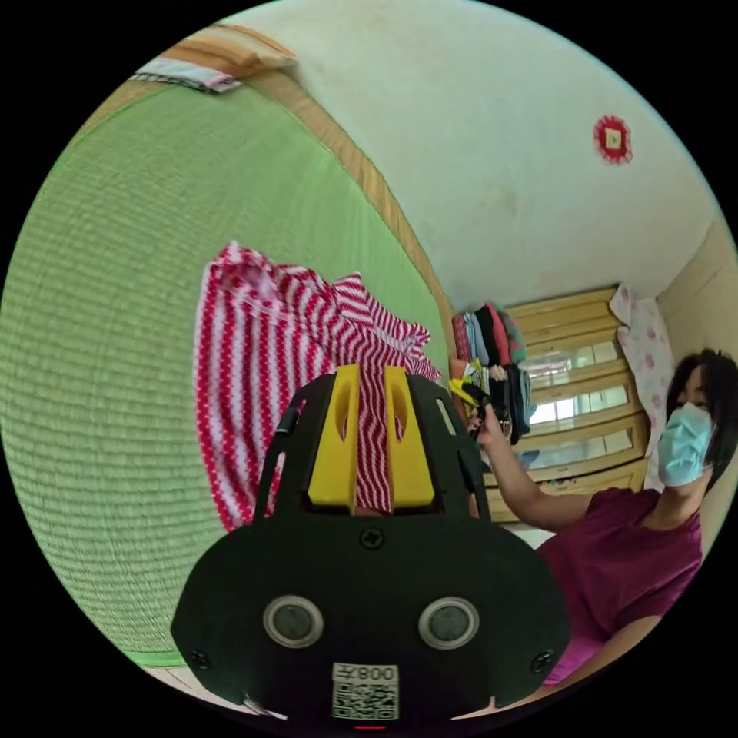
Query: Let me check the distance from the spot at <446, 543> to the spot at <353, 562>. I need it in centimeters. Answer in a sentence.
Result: The estimated distance from the spot at <353, 562> to the spot at <446, 543> is 2.5 cm.
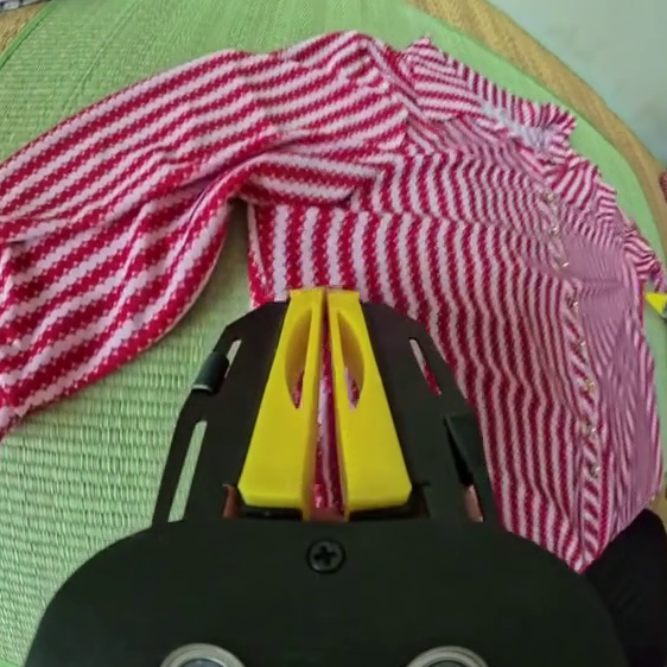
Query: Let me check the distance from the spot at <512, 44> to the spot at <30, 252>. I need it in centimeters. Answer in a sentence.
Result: The estimated distance from the spot at <30, 252> to the spot at <512, 44> is 94.4 cm.
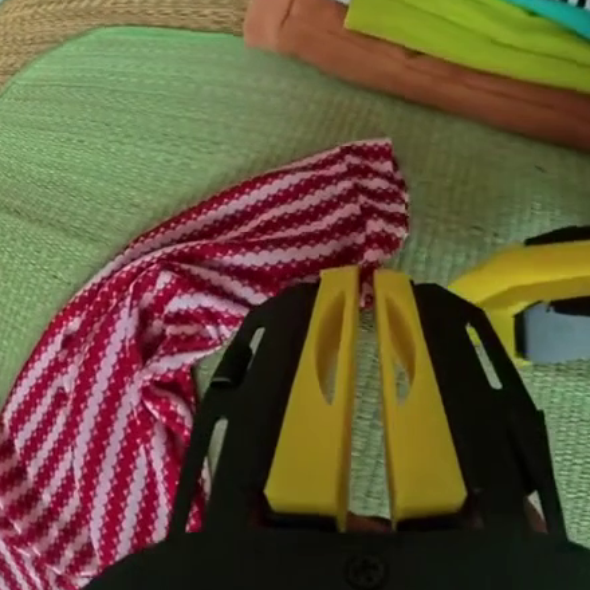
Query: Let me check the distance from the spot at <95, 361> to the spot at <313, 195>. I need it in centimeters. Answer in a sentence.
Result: The estimated distance from the spot at <313, 195> to the spot at <95, 361> is 18.7 cm.
